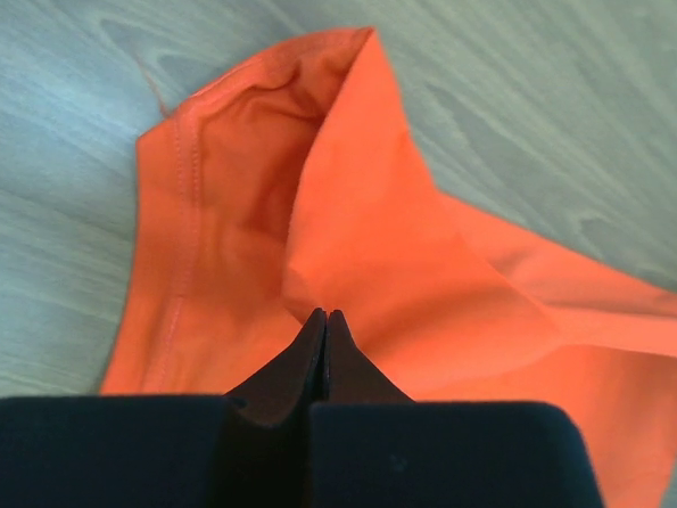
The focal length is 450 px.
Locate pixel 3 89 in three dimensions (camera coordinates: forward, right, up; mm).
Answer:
(197, -146, 72)

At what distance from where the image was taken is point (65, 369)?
0.224 meters

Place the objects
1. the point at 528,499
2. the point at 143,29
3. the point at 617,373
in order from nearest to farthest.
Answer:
1. the point at 528,499
2. the point at 143,29
3. the point at 617,373

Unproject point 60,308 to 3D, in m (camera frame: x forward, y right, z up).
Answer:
(0.219, -0.137, -0.027)

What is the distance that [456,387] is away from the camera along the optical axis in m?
0.339

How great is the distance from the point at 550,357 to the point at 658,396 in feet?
0.652

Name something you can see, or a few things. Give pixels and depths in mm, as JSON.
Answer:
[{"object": "cloth", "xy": [365, 237], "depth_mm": 263}]

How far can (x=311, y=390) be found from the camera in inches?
3.22

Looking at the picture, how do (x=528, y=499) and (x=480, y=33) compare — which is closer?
(x=528, y=499)

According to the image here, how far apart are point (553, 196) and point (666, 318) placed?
0.198 m

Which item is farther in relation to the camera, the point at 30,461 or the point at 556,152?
the point at 556,152

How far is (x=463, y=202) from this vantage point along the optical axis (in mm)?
314

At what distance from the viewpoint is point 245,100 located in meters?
0.238

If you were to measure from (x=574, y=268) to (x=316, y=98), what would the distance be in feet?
0.872

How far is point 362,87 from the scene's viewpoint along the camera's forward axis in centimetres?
24.9

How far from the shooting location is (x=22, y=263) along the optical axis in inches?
8.24

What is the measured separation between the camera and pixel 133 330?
0.234 meters

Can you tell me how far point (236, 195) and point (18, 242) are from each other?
103mm
